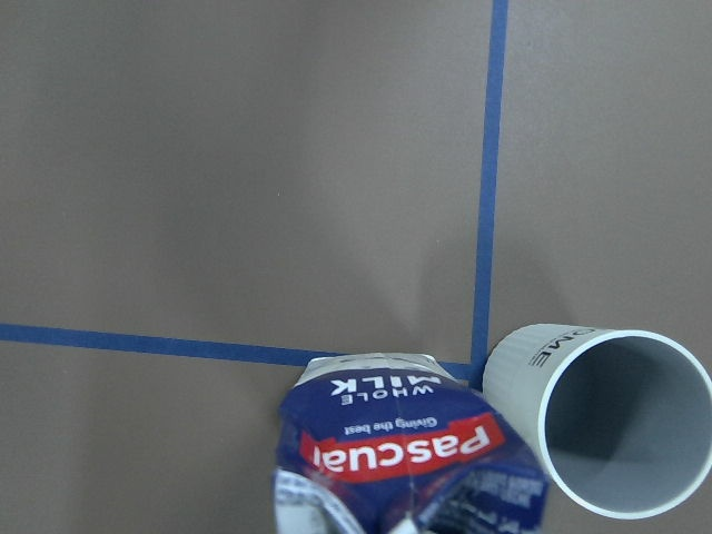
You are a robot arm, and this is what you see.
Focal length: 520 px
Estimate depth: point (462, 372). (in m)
It's about 0.318 meters away.
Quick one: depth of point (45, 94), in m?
I'd say 0.310 meters.
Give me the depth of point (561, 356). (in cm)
Roughly 23.6 centimeters.
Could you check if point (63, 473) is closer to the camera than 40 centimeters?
yes
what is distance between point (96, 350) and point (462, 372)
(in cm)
Close to 21.9 centimeters.
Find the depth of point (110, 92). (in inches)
The camera is 12.3 inches from point (110, 92).
